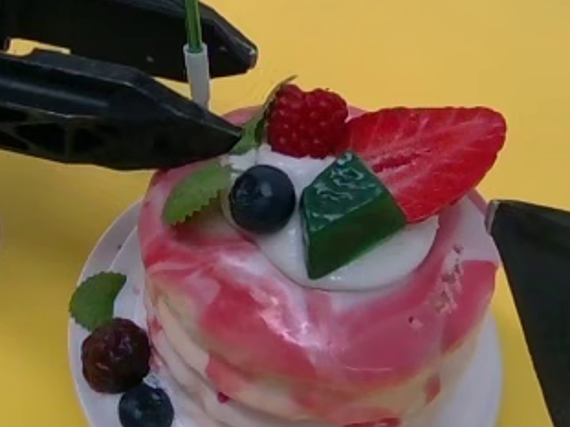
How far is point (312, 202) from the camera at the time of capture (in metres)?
0.158

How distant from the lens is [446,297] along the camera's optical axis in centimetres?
17.0

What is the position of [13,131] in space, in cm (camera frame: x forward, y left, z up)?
(16.1, 6.3, 1.9)

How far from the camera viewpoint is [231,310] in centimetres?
16.2

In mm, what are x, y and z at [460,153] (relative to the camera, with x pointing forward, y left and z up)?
(170, -40, 14)

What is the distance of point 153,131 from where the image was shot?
163 millimetres

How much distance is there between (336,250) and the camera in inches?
6.27

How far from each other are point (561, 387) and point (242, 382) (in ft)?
0.304

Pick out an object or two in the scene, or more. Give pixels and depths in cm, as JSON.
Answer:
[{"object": "cake", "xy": [317, 268], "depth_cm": 16.0}]

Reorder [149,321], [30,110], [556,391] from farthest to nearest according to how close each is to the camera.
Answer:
[149,321] > [30,110] > [556,391]

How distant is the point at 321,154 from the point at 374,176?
1.5cm

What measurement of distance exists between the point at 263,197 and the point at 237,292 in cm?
2.2

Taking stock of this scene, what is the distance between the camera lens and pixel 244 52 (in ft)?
0.659

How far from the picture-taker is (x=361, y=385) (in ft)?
0.546

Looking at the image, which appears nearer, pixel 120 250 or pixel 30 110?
pixel 30 110

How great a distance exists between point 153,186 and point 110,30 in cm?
5.2

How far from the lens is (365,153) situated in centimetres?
17.1

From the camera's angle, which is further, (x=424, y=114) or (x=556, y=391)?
(x=424, y=114)
